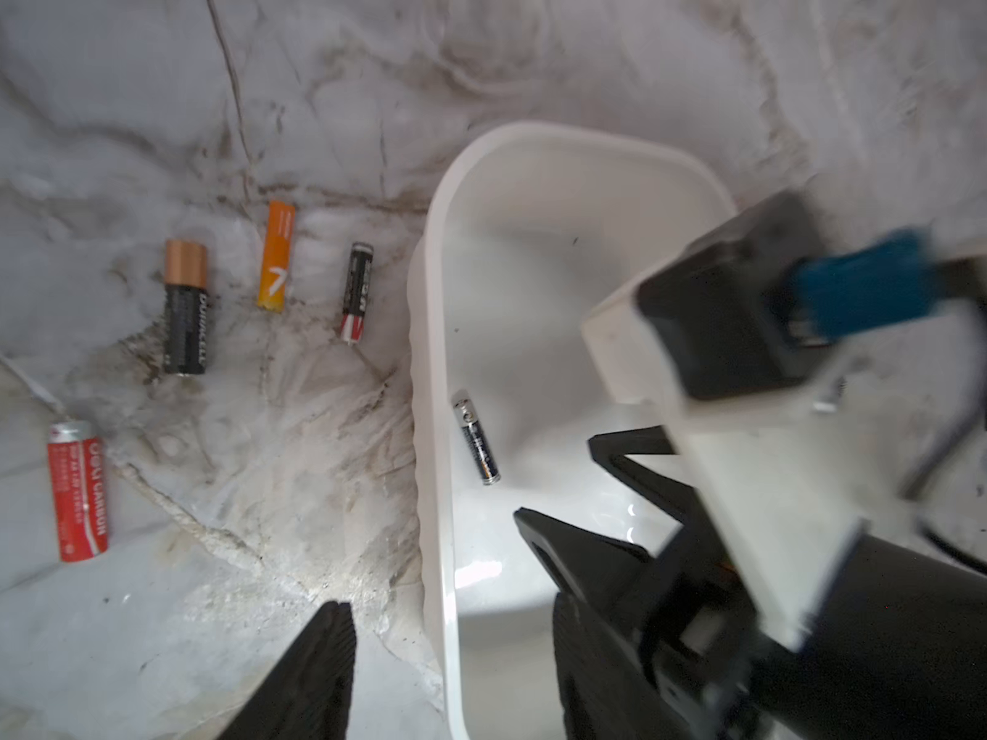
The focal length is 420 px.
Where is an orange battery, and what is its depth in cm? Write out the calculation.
Position in the image: (279, 227)
Opposite edges: (270, 309), (282, 203)
Span in pixels = √((282 - 270)² + (309 - 203)²) = 107 px
Real span ≈ 4.0 cm
Distance from the camera = focal length × real span / span in pixels = 420 × 4.0 / 107 = 15.7 cm
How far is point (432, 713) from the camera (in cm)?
21.3
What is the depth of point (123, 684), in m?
0.163
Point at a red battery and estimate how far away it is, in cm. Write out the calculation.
Position in the image: (74, 445)
Opposite edges: (71, 421), (85, 559)
Span in pixels = √((85 - 71)² + (559 - 421)²) = 139 px
Real span ≈ 4.7 cm
Distance from the camera = focal length × real span / span in pixels = 420 × 4.7 / 139 = 14.2 cm
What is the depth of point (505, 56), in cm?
20.8
